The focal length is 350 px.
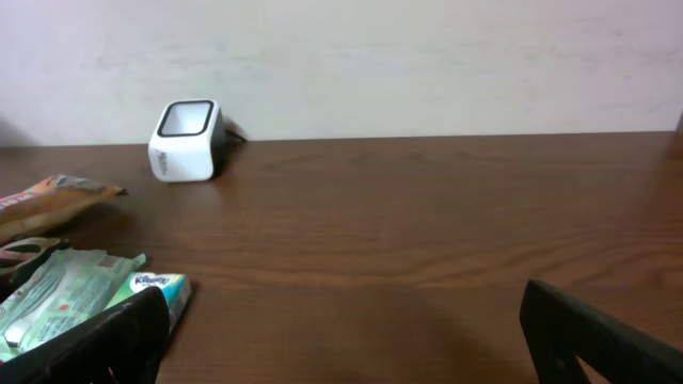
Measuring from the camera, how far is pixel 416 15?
19.54 inches

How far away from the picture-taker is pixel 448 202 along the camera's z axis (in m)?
0.425

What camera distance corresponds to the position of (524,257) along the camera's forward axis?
0.337 m

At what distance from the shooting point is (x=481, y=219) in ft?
1.287

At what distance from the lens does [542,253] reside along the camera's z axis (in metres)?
0.340

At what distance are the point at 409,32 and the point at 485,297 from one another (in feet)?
1.273

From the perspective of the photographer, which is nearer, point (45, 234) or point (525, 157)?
point (45, 234)

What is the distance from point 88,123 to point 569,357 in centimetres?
74.5

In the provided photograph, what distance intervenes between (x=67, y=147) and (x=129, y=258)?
0.415 m

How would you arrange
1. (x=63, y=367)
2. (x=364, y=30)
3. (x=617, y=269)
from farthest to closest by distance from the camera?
(x=364, y=30) > (x=617, y=269) > (x=63, y=367)

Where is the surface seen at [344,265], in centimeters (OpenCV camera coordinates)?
(0.6, 7.3, 34.0)

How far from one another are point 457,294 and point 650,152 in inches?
17.46

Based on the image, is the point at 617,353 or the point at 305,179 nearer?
the point at 617,353

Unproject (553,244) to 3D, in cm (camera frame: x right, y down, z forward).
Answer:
(21.9, 5.5, 35.0)

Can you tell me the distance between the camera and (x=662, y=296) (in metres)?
0.291

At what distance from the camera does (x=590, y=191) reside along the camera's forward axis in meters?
0.431

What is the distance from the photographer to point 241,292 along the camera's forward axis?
1.040 ft

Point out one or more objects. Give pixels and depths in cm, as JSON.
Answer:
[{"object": "scanner", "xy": [184, 141], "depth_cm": 46.9}, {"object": "packet", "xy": [53, 197], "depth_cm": 38.5}]
